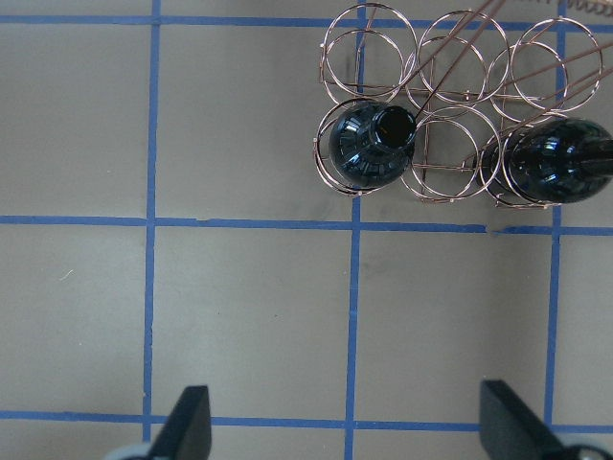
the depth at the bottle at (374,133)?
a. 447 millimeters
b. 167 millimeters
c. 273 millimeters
c. 273 millimeters
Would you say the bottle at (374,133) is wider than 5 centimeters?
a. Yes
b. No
a. Yes
